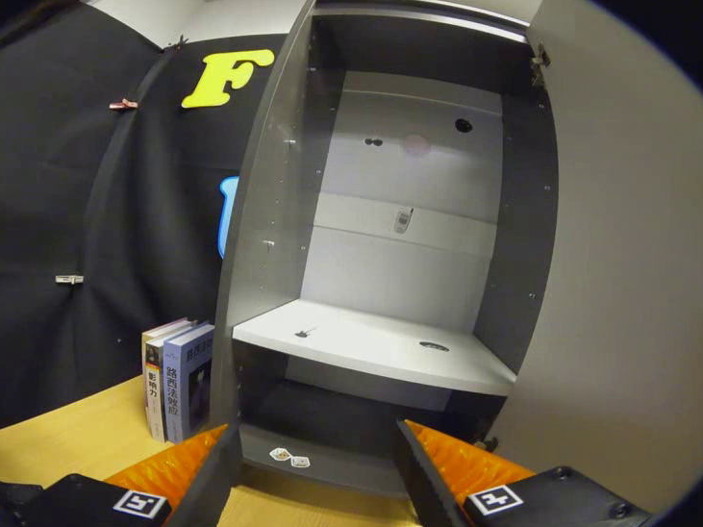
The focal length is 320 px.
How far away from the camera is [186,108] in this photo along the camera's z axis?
2.499ft

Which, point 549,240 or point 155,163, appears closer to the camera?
point 549,240

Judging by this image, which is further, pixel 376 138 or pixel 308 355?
pixel 376 138

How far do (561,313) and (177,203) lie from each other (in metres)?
0.876

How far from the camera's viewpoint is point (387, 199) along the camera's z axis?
57.5 cm

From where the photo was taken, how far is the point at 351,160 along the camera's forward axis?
580 mm

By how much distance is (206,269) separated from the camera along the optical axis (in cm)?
73.6

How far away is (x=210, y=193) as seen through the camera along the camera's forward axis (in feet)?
2.437

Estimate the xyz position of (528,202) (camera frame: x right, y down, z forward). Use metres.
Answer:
(0.274, -0.111, 0.412)

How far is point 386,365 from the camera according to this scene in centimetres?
30.1

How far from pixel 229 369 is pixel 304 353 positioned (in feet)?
0.310

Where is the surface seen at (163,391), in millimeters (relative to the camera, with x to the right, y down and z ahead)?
(-301, 233, 389)

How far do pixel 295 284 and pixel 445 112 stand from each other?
519 millimetres

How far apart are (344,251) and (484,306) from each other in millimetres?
284

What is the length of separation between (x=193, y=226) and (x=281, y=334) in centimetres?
56.9

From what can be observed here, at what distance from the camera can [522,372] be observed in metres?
0.279

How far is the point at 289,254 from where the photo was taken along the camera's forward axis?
464mm

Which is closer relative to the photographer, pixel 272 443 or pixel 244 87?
pixel 272 443

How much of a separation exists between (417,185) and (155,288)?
0.738 meters

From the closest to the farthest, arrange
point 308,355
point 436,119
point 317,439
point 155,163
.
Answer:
point 308,355
point 317,439
point 436,119
point 155,163

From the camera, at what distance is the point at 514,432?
242mm

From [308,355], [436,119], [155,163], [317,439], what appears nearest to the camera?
[308,355]

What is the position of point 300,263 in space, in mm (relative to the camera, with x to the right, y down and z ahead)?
(-89, -1, 532)
